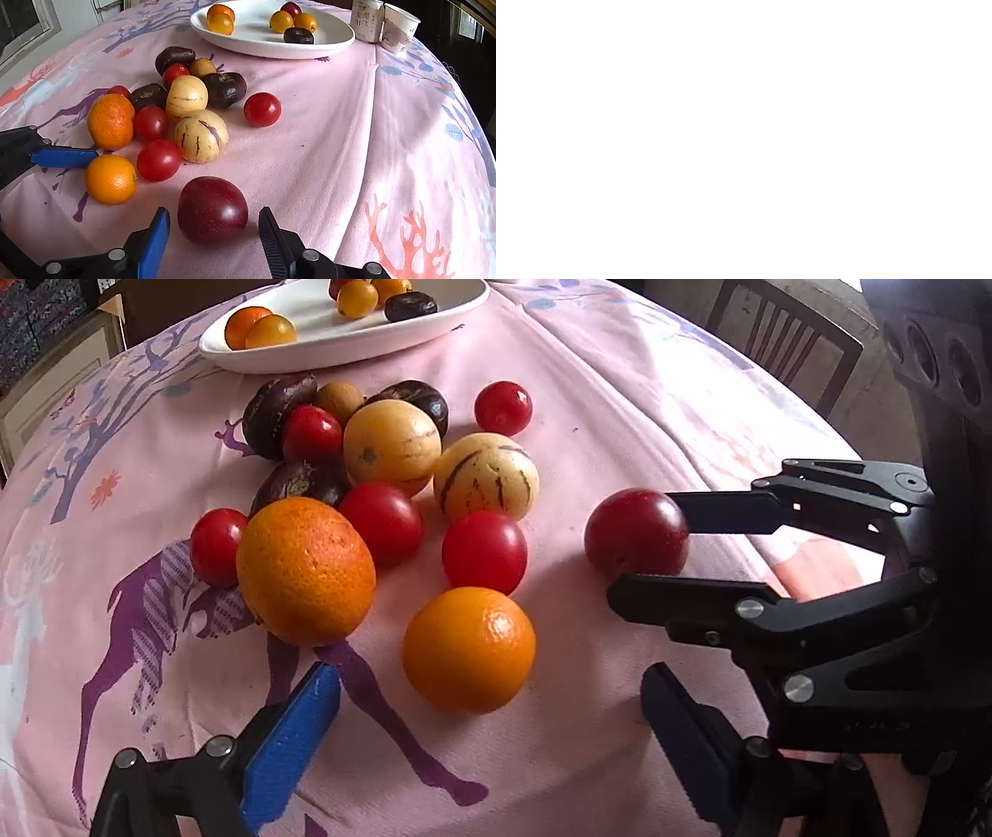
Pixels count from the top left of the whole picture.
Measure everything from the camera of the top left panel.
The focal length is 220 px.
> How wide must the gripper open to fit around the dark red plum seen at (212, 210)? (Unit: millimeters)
Approximately 37 millimeters.
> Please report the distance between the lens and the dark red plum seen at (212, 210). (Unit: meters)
Approximately 0.106 meters.
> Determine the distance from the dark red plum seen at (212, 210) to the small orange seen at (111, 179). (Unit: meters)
Approximately 0.071 meters.
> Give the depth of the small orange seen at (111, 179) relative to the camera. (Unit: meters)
Approximately 0.132 meters.
